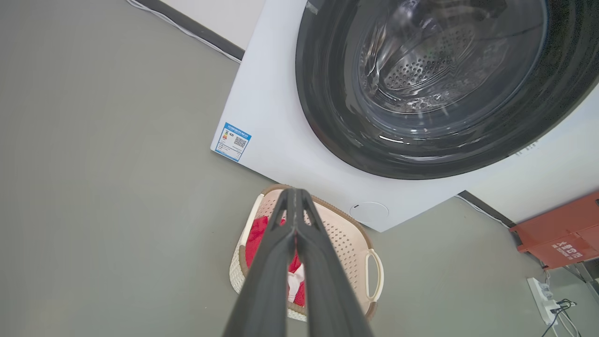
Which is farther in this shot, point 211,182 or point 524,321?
point 524,321

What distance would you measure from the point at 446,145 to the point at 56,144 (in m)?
0.826

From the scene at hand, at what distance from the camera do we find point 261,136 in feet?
1.794

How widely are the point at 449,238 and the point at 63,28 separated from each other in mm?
1572

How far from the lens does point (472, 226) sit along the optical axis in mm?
1089

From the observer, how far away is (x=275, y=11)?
35.1cm

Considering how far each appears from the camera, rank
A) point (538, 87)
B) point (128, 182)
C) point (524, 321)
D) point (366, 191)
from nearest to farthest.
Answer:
point (538, 87)
point (128, 182)
point (366, 191)
point (524, 321)

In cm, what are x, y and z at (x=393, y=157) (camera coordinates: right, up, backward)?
(21.9, 0.9, -51.2)

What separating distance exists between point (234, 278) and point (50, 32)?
34.09 inches

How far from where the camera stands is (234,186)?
0.603 meters

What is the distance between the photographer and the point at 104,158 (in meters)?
0.492

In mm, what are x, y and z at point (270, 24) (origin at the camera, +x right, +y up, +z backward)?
(-42, 223, -365)

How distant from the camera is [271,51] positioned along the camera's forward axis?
39.7 cm

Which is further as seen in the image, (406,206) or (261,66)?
(406,206)

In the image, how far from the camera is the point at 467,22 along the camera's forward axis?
35.5 cm

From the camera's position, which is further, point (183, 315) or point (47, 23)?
point (47, 23)

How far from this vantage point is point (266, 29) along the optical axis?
37.2cm

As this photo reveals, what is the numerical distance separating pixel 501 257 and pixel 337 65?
4.355 feet

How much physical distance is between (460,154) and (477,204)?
1.050 metres

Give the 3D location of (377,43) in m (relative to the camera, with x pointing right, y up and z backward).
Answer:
(0.144, 0.209, -0.397)

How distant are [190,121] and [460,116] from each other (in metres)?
0.678

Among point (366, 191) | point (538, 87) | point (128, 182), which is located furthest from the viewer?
point (366, 191)

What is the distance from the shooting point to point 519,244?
1.245m
